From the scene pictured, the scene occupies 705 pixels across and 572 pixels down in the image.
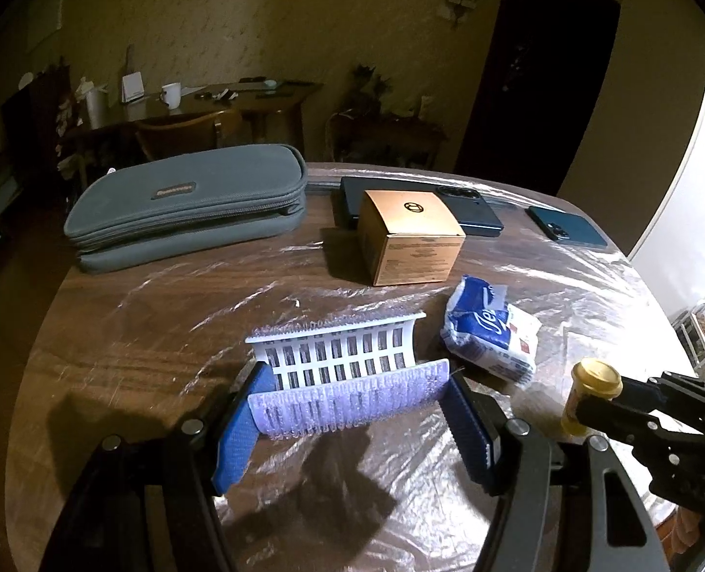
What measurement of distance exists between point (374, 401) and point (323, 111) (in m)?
1.744

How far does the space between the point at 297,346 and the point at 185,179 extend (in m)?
0.181

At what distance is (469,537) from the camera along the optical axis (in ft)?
0.325

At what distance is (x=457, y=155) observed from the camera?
5.377 ft

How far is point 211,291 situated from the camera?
18.5 cm

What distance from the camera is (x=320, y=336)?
4.67 inches

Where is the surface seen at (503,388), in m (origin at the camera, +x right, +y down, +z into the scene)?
(0.094, 0.064, 0.161)

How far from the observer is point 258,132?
101.5cm

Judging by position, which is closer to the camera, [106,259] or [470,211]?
[106,259]

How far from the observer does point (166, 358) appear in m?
0.146

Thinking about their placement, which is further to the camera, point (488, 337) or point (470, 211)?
point (470, 211)

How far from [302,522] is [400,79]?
1.779 meters

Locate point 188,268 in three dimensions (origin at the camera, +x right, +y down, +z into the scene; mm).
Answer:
(-121, -14, 196)

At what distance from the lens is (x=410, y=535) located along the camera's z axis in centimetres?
10.1

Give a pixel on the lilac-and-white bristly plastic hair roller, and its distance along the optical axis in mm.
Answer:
(344, 384), 99 mm

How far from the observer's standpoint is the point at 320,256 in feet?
0.721

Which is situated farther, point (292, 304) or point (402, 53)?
point (402, 53)

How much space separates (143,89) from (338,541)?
2286 mm
